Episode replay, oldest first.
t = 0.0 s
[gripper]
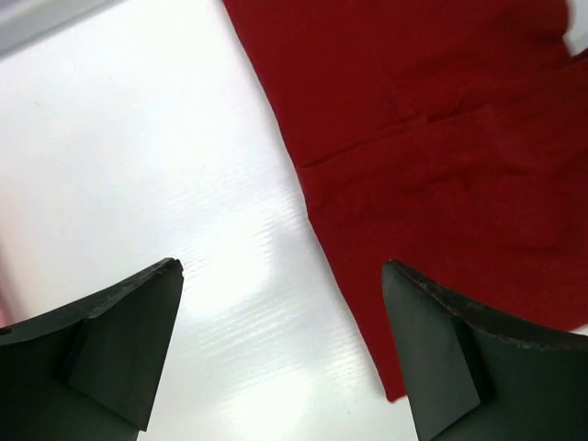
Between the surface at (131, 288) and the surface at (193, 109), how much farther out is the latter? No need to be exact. 0.19 m
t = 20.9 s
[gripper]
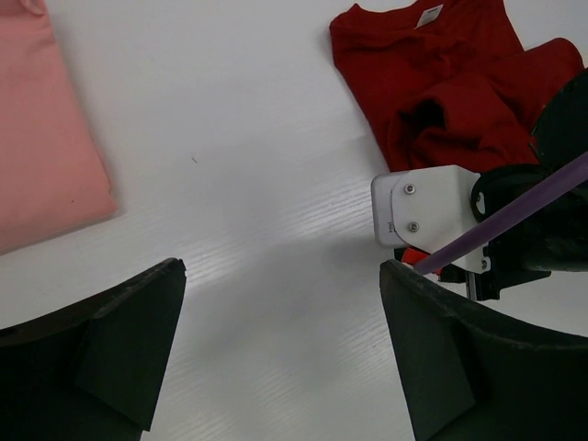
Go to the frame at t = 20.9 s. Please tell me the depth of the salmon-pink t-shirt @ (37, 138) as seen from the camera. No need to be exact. 0.26 m
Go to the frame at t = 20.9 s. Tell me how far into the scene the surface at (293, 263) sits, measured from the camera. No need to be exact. 0.32 m
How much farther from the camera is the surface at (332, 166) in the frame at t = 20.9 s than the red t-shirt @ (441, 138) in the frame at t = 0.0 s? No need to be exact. 0.07 m
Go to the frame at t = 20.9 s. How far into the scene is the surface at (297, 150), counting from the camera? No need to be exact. 0.33 m
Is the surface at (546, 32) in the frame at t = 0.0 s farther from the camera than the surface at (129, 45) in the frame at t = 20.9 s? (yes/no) no
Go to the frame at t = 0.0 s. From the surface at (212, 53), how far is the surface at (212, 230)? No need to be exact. 0.15 m
